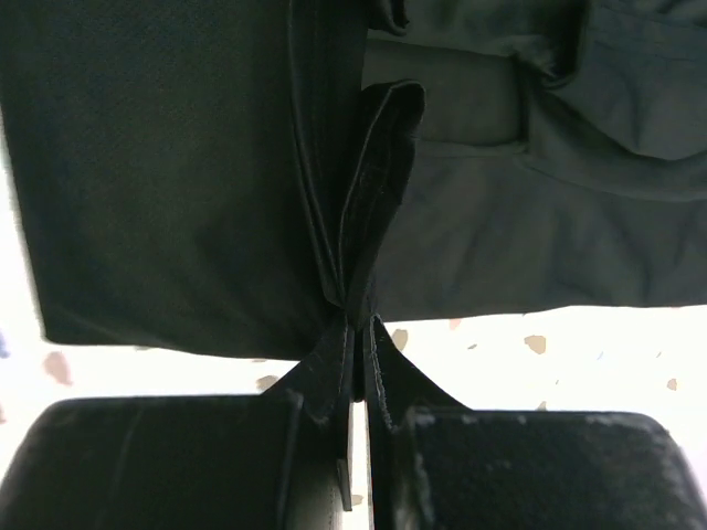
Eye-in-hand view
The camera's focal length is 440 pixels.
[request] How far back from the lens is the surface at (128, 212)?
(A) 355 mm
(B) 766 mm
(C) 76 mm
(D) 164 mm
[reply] D
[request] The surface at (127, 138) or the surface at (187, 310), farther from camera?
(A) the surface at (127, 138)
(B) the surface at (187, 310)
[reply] B
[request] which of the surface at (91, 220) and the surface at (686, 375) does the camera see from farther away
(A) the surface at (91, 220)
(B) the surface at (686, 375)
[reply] B
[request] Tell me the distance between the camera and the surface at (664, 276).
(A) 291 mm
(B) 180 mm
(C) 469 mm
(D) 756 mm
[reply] A
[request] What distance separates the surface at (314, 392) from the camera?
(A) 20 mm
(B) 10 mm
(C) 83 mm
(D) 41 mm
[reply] C
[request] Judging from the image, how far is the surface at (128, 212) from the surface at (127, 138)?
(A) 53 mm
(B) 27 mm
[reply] B
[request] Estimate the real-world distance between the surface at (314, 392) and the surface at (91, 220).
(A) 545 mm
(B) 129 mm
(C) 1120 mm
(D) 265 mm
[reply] B
